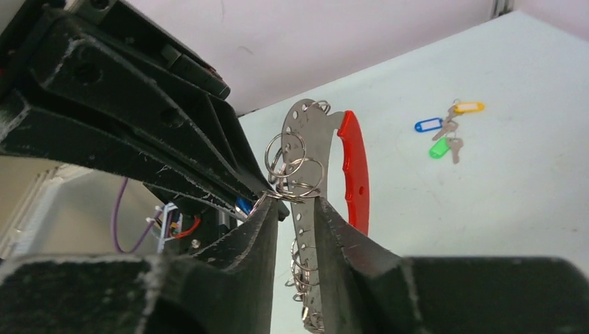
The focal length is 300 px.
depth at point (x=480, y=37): 25.2 in
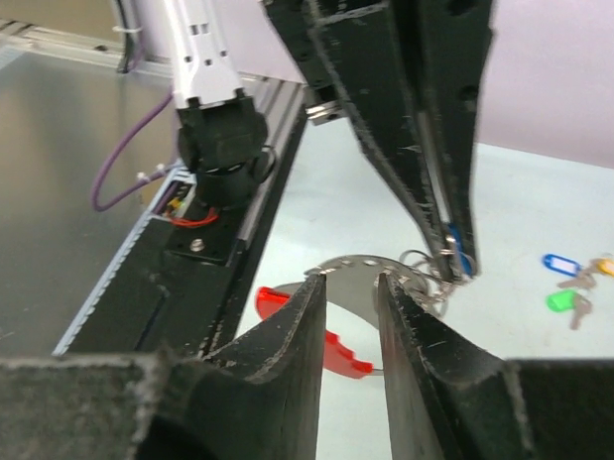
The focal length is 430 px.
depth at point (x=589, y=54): 24.0 in
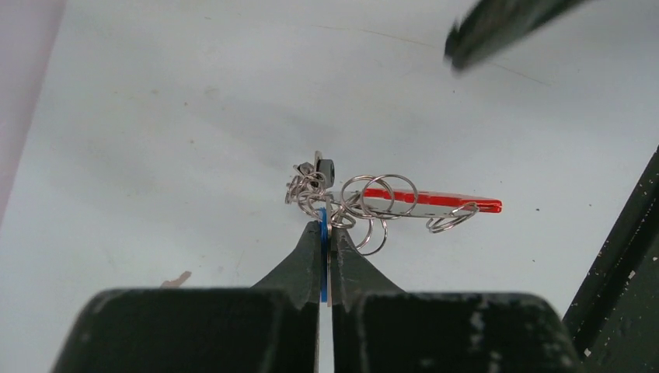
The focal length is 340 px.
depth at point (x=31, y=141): 19.2 in
